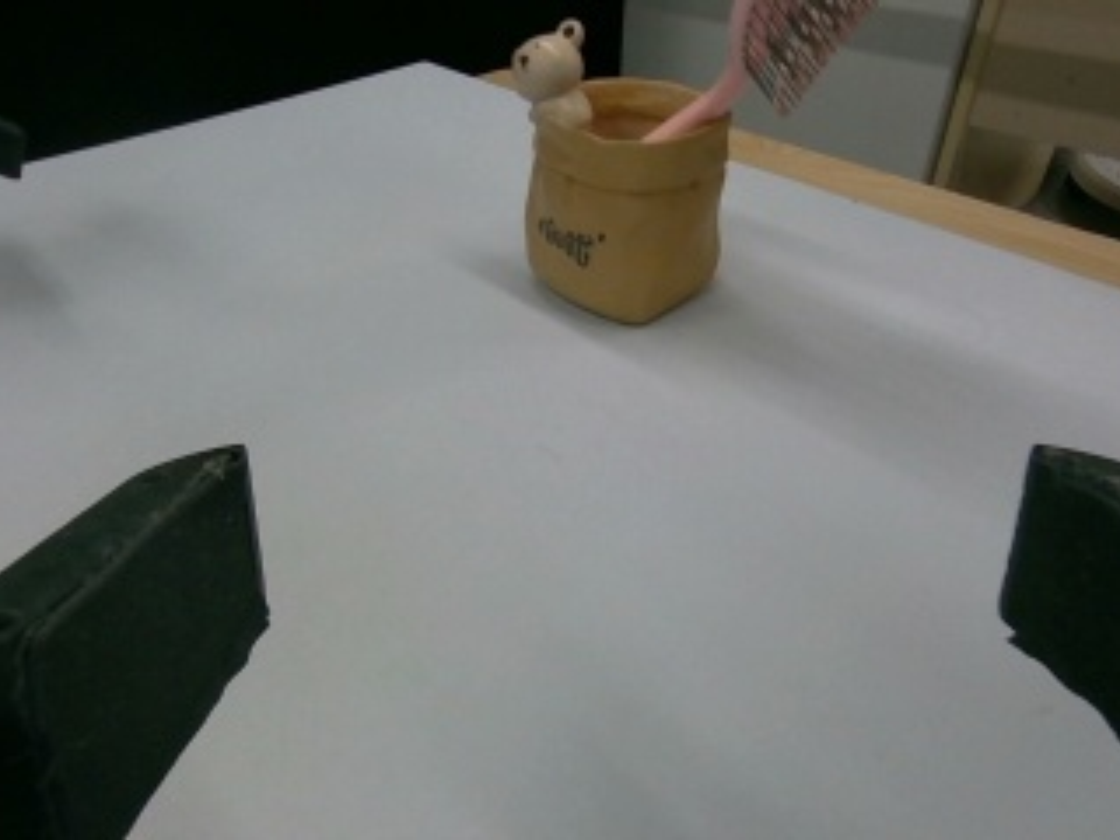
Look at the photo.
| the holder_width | 7.5cm |
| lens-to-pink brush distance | 25.6cm |
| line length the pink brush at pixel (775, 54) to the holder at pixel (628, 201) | 6.9cm |
